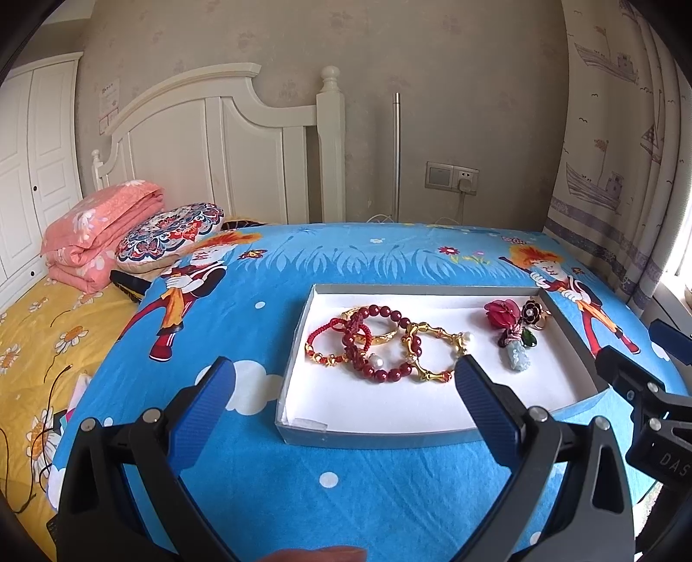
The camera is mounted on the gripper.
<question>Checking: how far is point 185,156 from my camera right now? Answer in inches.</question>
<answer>32.8 in</answer>
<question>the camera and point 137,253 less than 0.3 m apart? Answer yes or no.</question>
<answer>no</answer>
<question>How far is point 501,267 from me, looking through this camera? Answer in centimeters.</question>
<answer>38.2 cm</answer>
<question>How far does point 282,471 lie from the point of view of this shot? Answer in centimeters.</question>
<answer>14.7 cm</answer>
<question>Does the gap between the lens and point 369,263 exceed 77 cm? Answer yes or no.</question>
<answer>no</answer>
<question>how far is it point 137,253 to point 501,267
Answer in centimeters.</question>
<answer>80.3 cm</answer>
